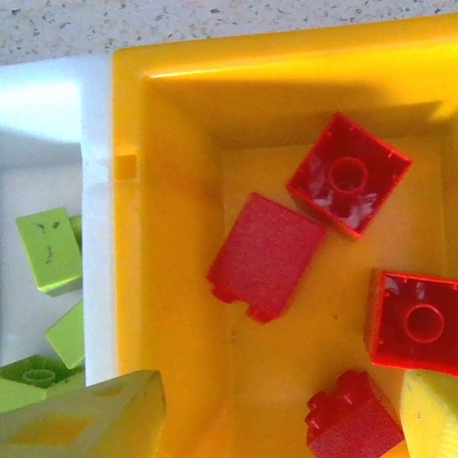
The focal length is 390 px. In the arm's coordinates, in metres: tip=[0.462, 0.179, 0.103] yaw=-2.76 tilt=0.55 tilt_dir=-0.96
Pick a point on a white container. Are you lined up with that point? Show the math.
White container: at (32, 122)
Spot straight below the gripper: (307, 334)
Gap right in the picture ≈ -0.093 m
Gap up in the picture ≈ 0.083 m
Picture right, in the arm's axes = (cos(yaw), sin(yaw)) = (cos(-2.76), sin(-2.76)) = (-0.928, -0.372)
Picture up, in the arm's axes = (-sin(yaw), cos(yaw)) = (0.372, -0.928)
Move = gap right × picture right + gap up × picture up = -0.093 × (-0.928, -0.372) + 0.083 × (0.372, -0.928) = (0.117, -0.042) m
Target = tip + move = (0.462, 0.179) + (0.117, -0.042) = (0.579, 0.137) m
Length of the move = √(0.117² + (-0.042)²) = 0.124 m
Lined up (within 0.02 m)? 0.124 ≥ 0.02, so no
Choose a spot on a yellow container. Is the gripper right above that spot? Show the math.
Yellow container: at (217, 117)
Spot straight below the gripper: (307, 334)
Gap right in the picture ≈ -0.027 m
Gap up in the picture ≈ 0.083 m
Picture right, in the arm's axes = (cos(yaw), sin(yaw)) = (cos(-2.76), sin(-2.76)) = (-0.928, -0.372)
Picture up, in the arm's axes = (-sin(yaw), cos(yaw)) = (0.372, -0.928)
Move = gap right × picture right + gap up × picture up = -0.027 × (-0.928, -0.372) + 0.083 × (0.372, -0.928) = (0.056, -0.067) m
Target = tip + move = (0.462, 0.179) + (0.056, -0.067) = (0.518, 0.112) m
Length of the move = √(0.056² + (-0.067)²) = 0.087 m
Lined up (within 0.02 m)? 0.087 ≥ 0.02, so no
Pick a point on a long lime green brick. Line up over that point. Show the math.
Long lime green brick: at (46, 231)
Spot straight below the gripper: (307, 334)
Gap right in the picture ≈ -0.107 m
Gap up in the picture ≈ 0.046 m
Picture right, in the arm's axes = (cos(yaw), sin(yaw)) = (cos(-2.76), sin(-2.76)) = (-0.928, -0.372)
Picture up, in the arm's axes = (-sin(yaw), cos(yaw)) = (0.372, -0.928)
Move = gap right × picture right + gap up × picture up = -0.107 × (-0.928, -0.372) + 0.046 × (0.372, -0.928) = (0.116, -0.003) m
Target = tip + move = (0.462, 0.179) + (0.116, -0.003) = (0.578, 0.176) m
Length of the move = √(0.116² + (-0.003)²) = 0.116 m
Lined up before moving (within 0.02 m)? 0.116 ≥ 0.02, so no
